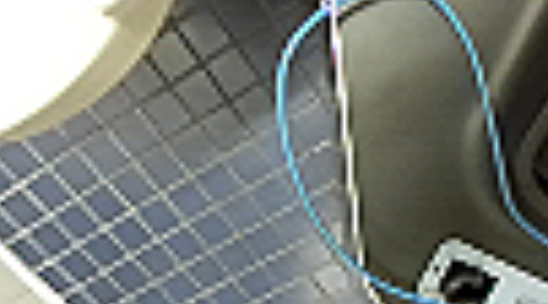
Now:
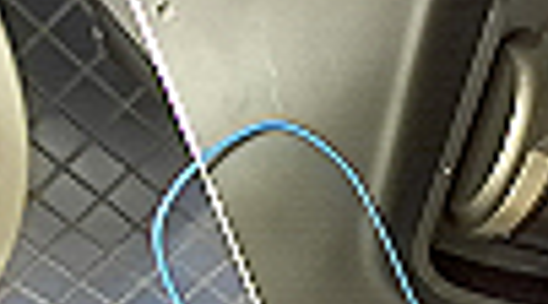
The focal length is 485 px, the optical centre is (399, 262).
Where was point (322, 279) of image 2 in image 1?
[418, 163]
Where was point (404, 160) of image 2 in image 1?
[532, 57]
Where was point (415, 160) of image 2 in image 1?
[543, 59]
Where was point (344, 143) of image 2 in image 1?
[477, 25]
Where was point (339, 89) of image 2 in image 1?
out of view
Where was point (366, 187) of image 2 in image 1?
[486, 77]
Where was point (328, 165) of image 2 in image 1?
[455, 44]
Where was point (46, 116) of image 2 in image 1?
out of view
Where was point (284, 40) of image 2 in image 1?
out of view
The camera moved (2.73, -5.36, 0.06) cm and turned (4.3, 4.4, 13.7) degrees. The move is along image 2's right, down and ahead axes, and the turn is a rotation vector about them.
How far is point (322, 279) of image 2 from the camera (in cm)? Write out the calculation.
Match in image 1: (418, 163)
Lens distortion: small
Corrected for the turn = (418, 163) rotated by (-4.3, -4.4, -13.7) degrees = (362, 203)
Shift in y = 203 - 279 = -76 px
Pixels from centre = 203 - 262 = -59 px
Depth = (focal length * move down - pixels from centre * move ahead) / shift = (485 * (-5.36) - (-59) * 0.06) / (-76) = (-2599.6 - (-3.54)) / (-76) = -2596.06 / (-76) = 34.2 cm
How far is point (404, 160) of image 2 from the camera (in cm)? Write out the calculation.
Match in image 1: (532, 57)
Lens distortion: small
Corrected for the turn = (532, 57) rotated by (-4.3, -4.4, -13.7) degrees = (444, 81)
Shift in y = 81 - 160 = -79 px
Pixels from centre = 81 - 262 = -181 px
Depth = (focal length * move down - pixels from centre * move ahead) / shift = (485 * (-5.36) - (-181) * 0.06) / (-79) = (-2599.6 - (-10.86)) / (-79) = -2588.74 / (-79) = 32.8 cm
